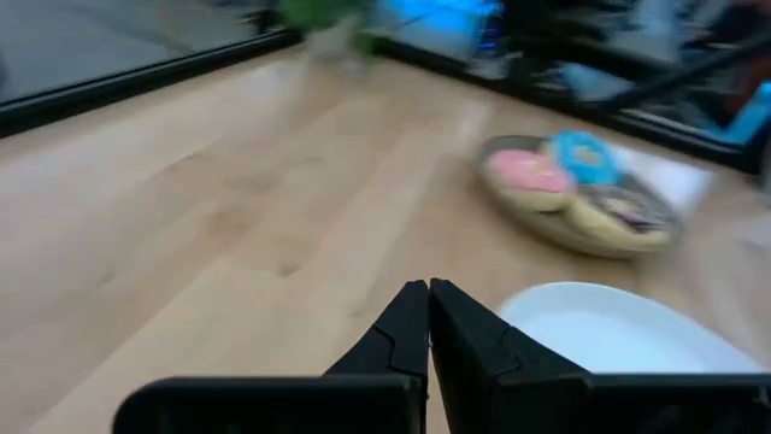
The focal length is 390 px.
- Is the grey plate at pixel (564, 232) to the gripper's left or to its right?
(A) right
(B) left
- A
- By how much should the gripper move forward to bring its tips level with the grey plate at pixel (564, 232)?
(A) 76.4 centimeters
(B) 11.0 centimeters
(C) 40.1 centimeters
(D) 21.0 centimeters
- D
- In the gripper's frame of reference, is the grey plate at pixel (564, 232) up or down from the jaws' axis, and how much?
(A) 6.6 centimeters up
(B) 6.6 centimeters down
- B
